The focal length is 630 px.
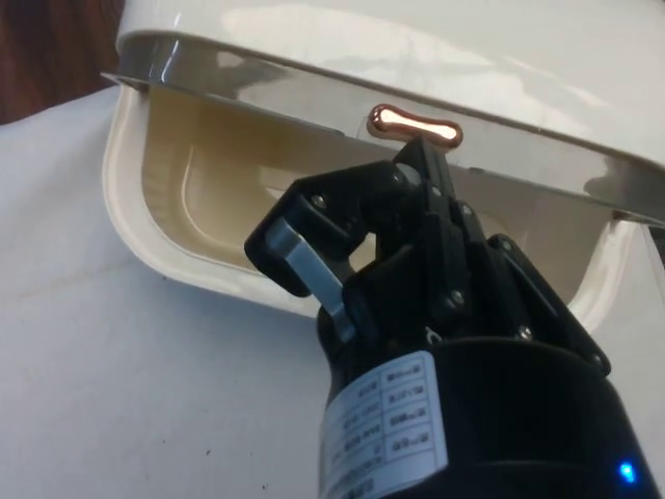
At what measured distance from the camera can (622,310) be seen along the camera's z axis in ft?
1.83

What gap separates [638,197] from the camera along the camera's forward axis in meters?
0.32

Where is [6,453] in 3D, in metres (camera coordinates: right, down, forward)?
(-0.279, 0.165, 0.543)

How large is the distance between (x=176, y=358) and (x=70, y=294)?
104 mm

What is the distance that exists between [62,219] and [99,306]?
0.08m

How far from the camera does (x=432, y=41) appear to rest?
28.0cm

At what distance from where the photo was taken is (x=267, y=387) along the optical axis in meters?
0.55

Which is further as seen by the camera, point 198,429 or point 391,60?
point 198,429

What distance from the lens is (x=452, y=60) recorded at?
0.919 ft

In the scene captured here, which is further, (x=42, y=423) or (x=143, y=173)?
(x=42, y=423)

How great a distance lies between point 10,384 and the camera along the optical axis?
0.54 meters

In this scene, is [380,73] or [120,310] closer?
[380,73]

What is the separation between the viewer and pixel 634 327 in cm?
56.0

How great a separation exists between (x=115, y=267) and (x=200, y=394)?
13.1 centimetres

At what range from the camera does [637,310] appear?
56.0 centimetres

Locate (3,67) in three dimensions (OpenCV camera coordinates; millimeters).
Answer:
(-305, -179, 588)

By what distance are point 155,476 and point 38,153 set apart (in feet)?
0.96

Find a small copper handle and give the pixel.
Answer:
[415,125]
